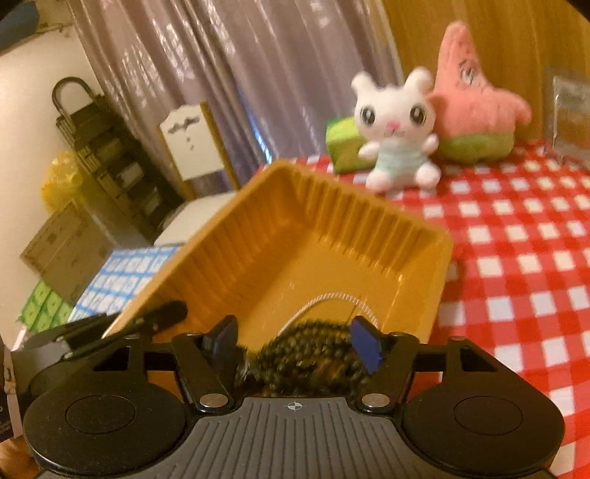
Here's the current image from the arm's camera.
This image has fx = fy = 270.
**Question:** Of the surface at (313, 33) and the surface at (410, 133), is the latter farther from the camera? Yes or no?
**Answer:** no

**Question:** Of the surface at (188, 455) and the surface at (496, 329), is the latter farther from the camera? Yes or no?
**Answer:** yes

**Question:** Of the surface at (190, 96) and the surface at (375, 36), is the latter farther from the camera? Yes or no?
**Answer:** no

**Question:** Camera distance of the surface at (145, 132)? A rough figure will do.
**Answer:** about 166 centimeters

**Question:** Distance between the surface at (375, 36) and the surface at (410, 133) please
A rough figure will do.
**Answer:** about 103 centimeters

